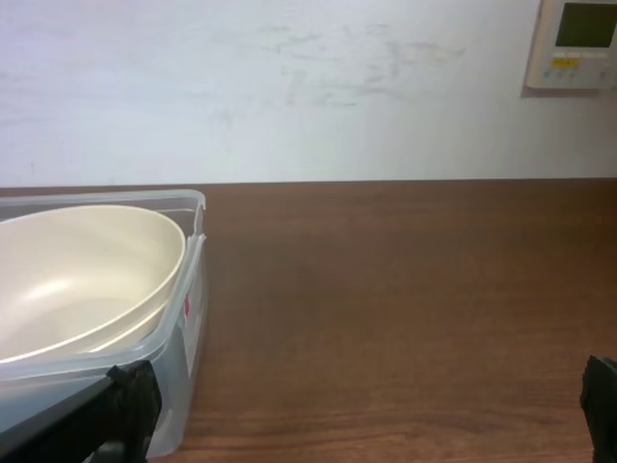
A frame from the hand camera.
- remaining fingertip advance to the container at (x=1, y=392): 0.063 meters.
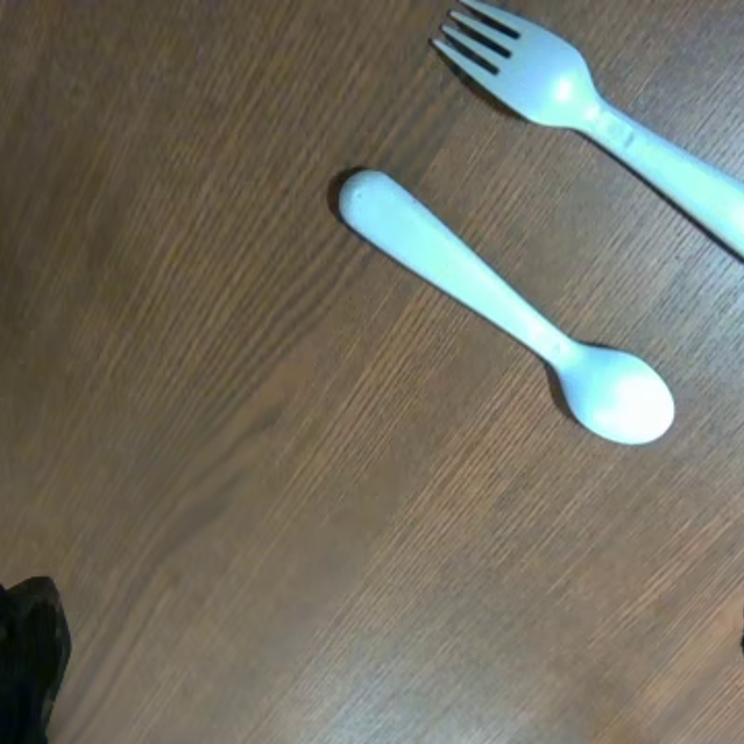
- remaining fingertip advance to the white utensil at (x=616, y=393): 0.160 meters.
